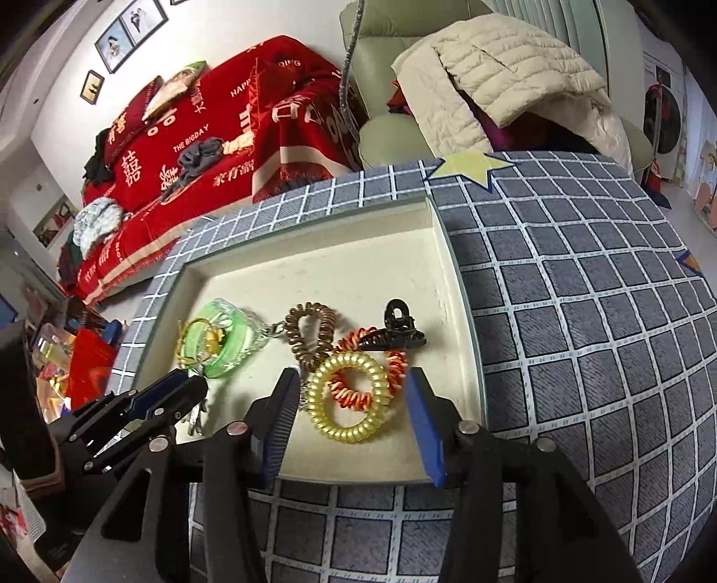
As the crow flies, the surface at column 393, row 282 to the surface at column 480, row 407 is 0.124 m.
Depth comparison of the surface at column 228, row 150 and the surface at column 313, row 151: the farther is the surface at column 228, row 150.
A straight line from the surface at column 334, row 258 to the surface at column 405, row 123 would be 0.521 m long.
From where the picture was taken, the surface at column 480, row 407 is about 0.116 m away.
